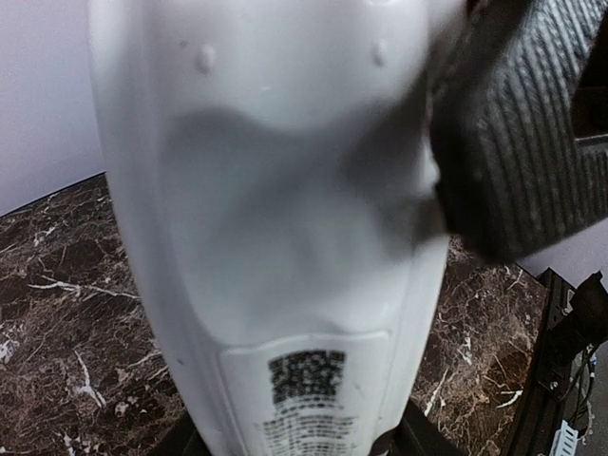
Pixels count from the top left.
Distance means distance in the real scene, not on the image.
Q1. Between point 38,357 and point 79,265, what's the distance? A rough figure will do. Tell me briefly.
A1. ~0.13 m

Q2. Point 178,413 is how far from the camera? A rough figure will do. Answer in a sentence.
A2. That's 0.07 m.

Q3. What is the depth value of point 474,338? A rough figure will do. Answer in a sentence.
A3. Its depth is about 0.38 m.

